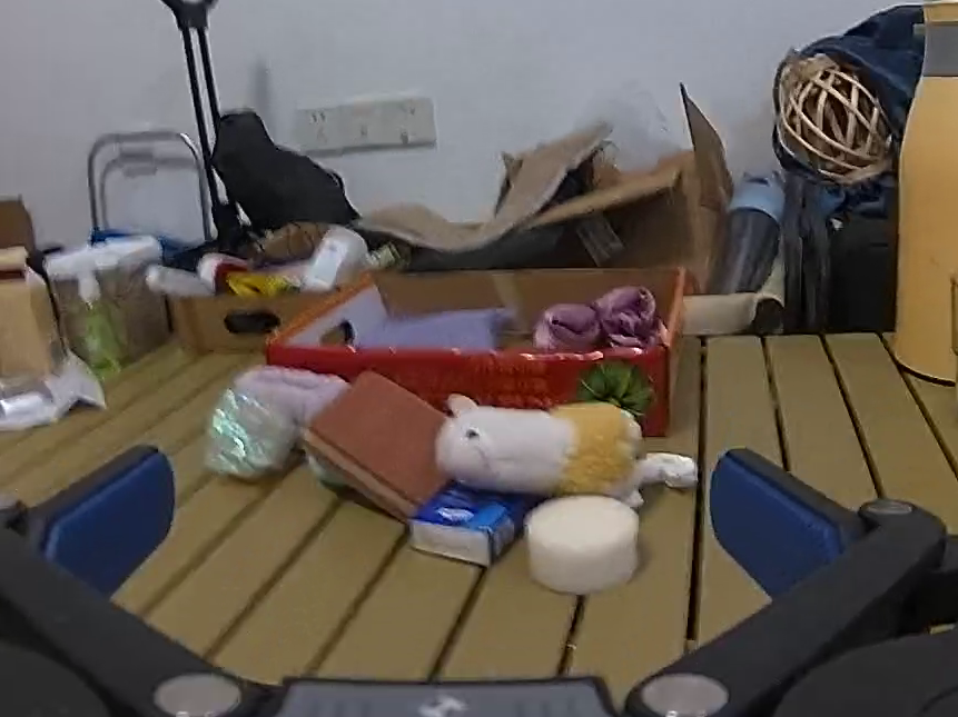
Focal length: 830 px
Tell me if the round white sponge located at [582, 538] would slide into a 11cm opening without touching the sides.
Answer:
Yes
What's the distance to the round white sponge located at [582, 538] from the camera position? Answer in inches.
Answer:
About 16.2in from the camera.
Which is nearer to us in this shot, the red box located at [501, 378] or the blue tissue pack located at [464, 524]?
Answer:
That would be the blue tissue pack.
